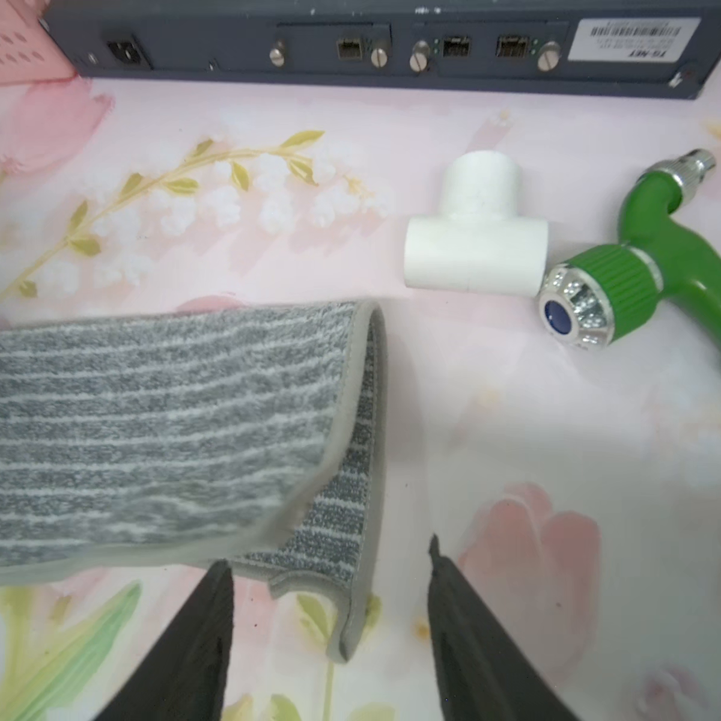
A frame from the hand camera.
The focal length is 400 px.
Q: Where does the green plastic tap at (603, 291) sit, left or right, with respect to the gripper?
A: right
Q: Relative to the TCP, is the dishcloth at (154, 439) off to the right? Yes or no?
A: no
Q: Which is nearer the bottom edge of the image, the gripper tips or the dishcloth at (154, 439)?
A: the gripper tips
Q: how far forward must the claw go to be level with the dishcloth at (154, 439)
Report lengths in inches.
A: 4 inches
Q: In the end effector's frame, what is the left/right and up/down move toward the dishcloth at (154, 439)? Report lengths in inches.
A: 4 inches left and 2 inches down
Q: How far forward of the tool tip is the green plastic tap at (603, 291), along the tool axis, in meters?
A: 0.09 meters
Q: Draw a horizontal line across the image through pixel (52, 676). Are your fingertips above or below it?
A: above
